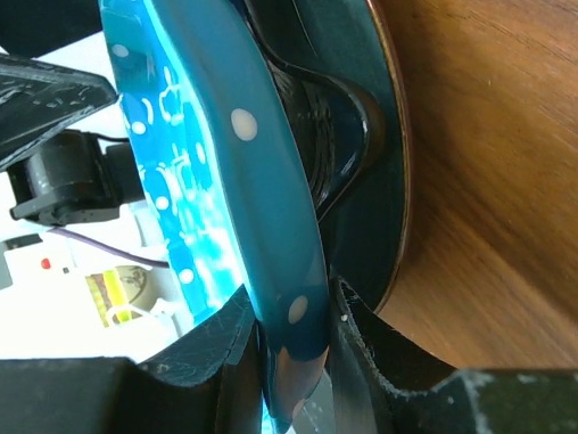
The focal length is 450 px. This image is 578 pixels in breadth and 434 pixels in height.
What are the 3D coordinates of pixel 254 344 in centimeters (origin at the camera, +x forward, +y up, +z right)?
(8.6, -2.5, -0.7)

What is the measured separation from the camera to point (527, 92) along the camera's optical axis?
130mm

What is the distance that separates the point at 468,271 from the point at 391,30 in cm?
9.7

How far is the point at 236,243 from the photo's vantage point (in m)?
0.101

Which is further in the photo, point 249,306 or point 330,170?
point 330,170

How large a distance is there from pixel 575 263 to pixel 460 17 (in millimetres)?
85

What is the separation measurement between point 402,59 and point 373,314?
0.109 m

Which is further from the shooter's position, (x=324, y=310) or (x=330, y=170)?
(x=330, y=170)

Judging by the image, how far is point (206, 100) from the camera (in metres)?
0.098

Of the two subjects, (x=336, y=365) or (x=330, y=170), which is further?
(x=330, y=170)

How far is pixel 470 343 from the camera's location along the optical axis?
0.178 metres

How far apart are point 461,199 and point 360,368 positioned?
0.107 metres

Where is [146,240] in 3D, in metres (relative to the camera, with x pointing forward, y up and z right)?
(0.846, -0.045, -0.268)

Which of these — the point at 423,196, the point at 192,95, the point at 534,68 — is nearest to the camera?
the point at 192,95

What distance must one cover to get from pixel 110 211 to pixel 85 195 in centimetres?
3.5

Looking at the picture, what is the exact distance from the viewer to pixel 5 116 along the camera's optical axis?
0.194m

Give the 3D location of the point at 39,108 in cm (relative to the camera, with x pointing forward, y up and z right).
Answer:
(19.3, 4.6, -10.6)

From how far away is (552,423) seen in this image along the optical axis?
3.0 cm

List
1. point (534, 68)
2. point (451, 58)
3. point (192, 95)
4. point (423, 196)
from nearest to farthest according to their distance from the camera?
point (192, 95)
point (534, 68)
point (451, 58)
point (423, 196)

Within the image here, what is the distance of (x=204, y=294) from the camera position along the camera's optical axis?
253mm

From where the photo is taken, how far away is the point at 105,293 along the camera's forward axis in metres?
0.799

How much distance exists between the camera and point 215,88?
0.100 metres

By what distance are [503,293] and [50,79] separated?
7.64 inches
